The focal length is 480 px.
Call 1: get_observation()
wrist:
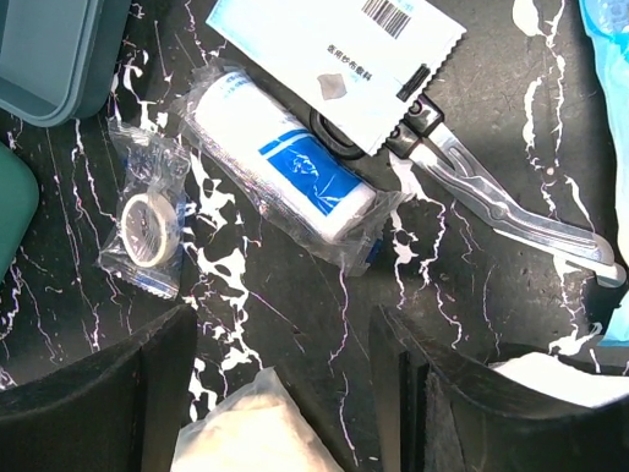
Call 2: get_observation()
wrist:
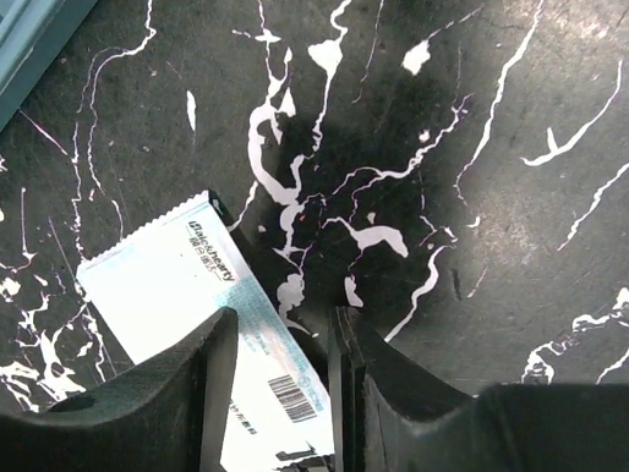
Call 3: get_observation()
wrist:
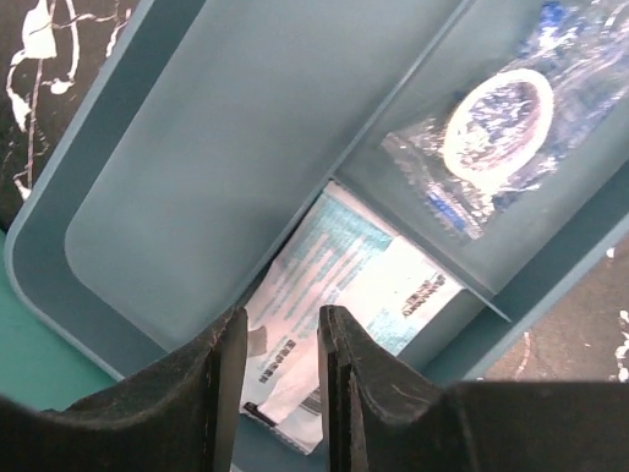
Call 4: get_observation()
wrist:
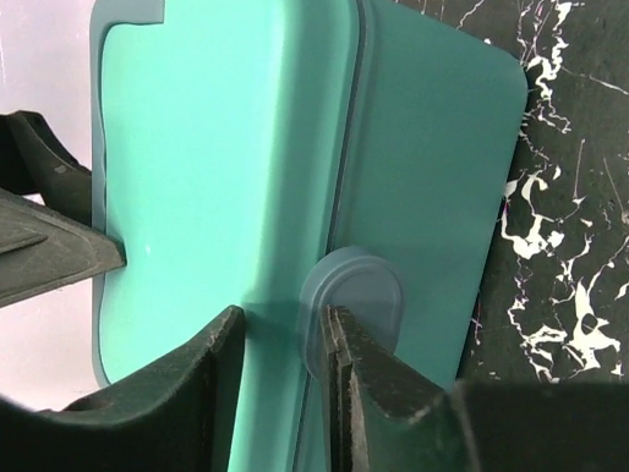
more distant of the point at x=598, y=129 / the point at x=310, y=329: the point at x=598, y=129
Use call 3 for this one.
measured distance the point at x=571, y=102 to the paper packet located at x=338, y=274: 4 inches
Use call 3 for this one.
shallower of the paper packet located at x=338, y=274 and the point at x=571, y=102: the point at x=571, y=102
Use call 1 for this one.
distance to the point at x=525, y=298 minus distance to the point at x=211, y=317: -2 inches
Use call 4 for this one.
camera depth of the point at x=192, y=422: 3 inches
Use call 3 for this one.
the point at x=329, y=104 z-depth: 7 inches
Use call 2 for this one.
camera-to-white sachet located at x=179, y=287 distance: 6 inches
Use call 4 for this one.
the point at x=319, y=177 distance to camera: 6 inches
